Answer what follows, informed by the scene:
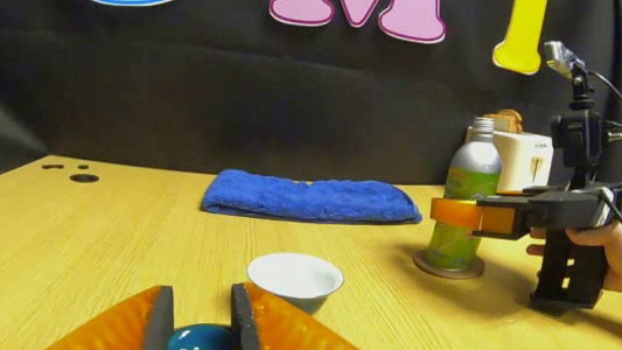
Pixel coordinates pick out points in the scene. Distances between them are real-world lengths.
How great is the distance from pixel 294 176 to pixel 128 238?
1.375 feet

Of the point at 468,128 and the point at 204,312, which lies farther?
the point at 468,128

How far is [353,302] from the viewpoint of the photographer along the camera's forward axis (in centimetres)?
35.3

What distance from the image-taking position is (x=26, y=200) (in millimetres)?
448

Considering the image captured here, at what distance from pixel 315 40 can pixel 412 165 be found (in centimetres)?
37.8

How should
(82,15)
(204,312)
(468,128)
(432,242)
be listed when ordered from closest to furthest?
(204,312)
(432,242)
(82,15)
(468,128)

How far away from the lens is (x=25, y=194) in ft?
1.527

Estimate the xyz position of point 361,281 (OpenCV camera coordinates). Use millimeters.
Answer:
(61, 133, 400)

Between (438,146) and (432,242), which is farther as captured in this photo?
(438,146)

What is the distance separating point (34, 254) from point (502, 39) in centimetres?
96.6

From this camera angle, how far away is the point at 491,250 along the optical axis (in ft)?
1.662

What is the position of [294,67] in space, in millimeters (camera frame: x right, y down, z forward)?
(-25, -228, 677)

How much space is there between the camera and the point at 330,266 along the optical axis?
333 millimetres

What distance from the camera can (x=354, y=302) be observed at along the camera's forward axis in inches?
13.90

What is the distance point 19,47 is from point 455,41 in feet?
2.984

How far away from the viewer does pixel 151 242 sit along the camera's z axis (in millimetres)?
426

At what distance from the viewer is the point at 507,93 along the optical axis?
80.0 cm

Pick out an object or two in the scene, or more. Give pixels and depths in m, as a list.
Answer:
- blue towel [309,200]: 0.614 m
- wooden table [6,251]: 0.292 m
- dark teal teacup lid [201,349]: 0.109 m
